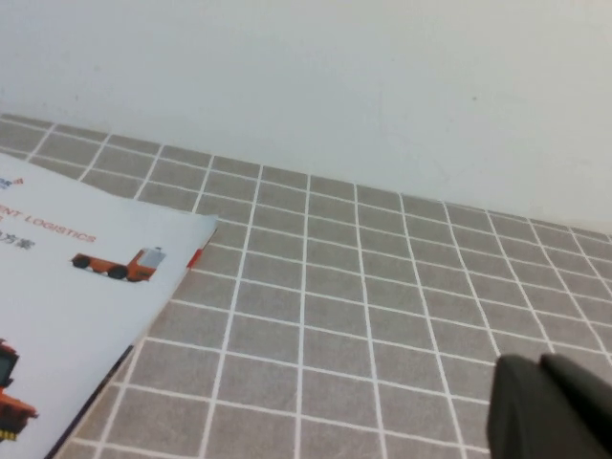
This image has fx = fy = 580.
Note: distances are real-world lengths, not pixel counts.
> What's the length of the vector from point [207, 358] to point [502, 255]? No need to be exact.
310mm
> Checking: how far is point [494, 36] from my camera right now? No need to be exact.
484mm
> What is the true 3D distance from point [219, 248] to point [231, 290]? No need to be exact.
49mm
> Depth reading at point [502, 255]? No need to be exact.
529mm
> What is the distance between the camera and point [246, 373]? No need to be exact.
331mm
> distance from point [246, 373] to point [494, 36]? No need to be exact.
346mm
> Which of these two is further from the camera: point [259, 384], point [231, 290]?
point [231, 290]
